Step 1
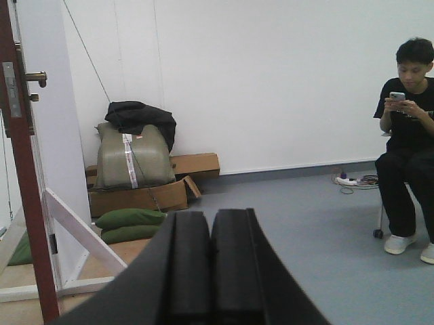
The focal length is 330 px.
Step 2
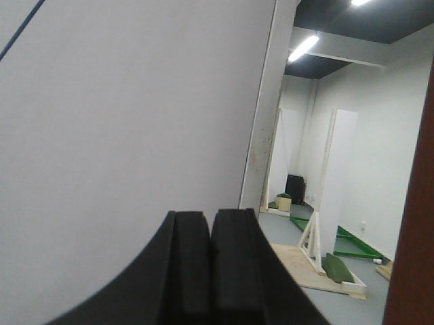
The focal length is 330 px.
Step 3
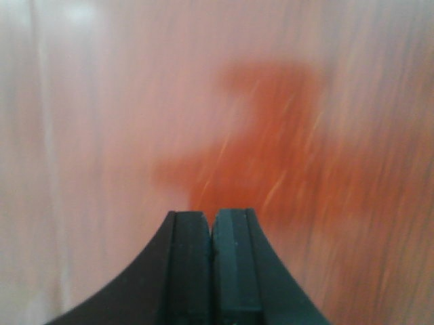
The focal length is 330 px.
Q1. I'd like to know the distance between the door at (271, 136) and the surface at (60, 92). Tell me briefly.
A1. 0.10 metres or so.

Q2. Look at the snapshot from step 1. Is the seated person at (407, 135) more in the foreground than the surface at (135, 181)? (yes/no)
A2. yes

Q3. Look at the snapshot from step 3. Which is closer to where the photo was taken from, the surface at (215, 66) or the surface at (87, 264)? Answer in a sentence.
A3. The surface at (215, 66) is nearer.

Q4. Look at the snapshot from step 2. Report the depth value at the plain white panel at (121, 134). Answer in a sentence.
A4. That's 0.48 metres.

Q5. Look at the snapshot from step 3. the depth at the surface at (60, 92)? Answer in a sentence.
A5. It's 0.16 metres away.

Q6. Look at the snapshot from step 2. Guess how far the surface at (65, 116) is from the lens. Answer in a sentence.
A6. It's 0.47 metres away.

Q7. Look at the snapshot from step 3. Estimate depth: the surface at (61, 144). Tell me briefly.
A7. Approximately 0.17 metres.

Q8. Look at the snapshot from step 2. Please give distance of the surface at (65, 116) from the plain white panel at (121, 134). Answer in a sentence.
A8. It comes to 0.08 metres.

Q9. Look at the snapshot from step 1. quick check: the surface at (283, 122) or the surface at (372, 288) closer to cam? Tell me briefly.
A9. Going with the surface at (372, 288).

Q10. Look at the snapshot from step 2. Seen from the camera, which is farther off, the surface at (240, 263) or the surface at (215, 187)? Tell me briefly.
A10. the surface at (215, 187)

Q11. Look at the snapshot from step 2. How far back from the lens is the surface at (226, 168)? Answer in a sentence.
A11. It's about 0.50 metres away.

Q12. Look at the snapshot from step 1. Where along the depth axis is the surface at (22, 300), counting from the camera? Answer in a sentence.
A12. It's roughly 1.52 metres from the lens.

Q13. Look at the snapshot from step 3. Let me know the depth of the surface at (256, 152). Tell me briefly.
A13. Somewhere near 0.16 metres.

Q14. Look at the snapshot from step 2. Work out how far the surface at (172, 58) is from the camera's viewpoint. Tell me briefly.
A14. About 0.47 metres from the camera.

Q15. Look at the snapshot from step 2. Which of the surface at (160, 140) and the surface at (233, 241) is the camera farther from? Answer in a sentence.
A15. My answer is the surface at (160, 140).

